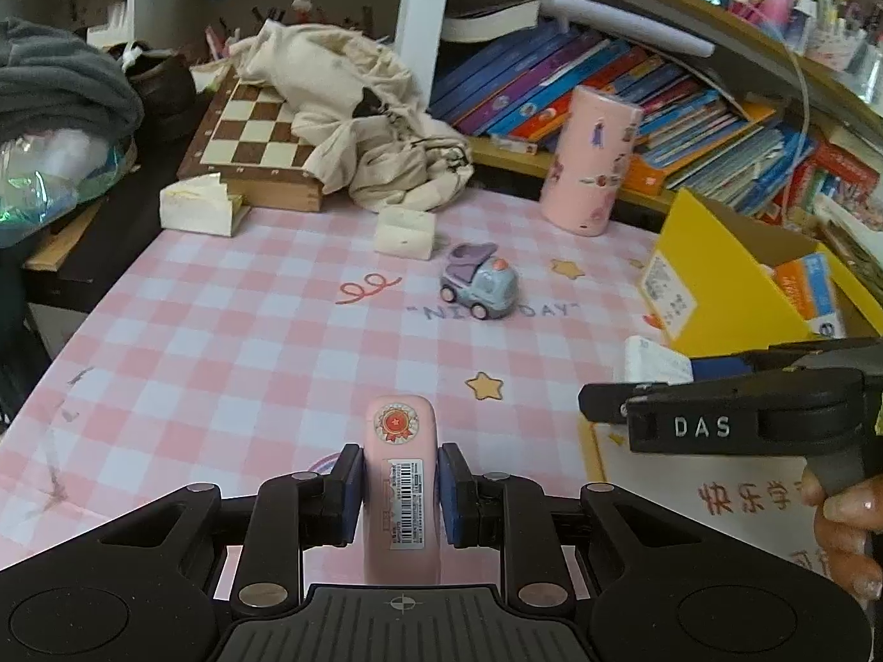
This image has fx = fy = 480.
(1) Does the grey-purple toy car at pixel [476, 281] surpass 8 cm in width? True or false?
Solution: false
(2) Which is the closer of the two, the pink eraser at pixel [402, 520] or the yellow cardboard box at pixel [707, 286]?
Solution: The pink eraser is the nearer one.
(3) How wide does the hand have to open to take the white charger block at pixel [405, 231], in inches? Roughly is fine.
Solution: Looks like 2 in.
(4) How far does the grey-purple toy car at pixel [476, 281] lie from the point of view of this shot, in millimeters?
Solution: About 362 mm.
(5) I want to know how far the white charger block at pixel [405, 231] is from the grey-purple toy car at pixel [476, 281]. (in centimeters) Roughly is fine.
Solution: About 9 cm apart.
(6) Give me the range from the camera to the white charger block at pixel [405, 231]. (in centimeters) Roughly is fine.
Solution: Depth: 41 cm.
